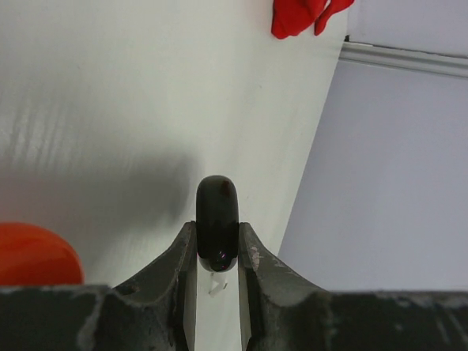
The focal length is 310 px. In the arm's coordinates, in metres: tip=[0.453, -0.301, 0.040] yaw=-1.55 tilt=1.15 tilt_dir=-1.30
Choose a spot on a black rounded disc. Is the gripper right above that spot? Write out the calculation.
Black rounded disc: pixel (218, 209)
Going straight down, the gripper lands at: (166, 212)
Gap right in the image ≈ -0.002 m
Gap up in the image ≈ 0.015 m
Image right, in the arm's axes = (cos(yaw), sin(yaw)) = (cos(-1.55), sin(-1.55)) = (0.021, -1.000)
Image up, in the arm's axes = (-sin(yaw), cos(yaw)) = (1.000, 0.021)
Move = gap right × image right + gap up × image up = -0.002 × (0.021, -1.000) + 0.015 × (1.000, 0.021) = (0.015, 0.002) m
New position = tip + move = (0.453, -0.301) + (0.015, 0.002) = (0.468, -0.299) m
Distance to move = √(0.015² + 0.002²) = 0.015 m
Lined up (within 0.02 m)? 0.015 < 0.02, so yes
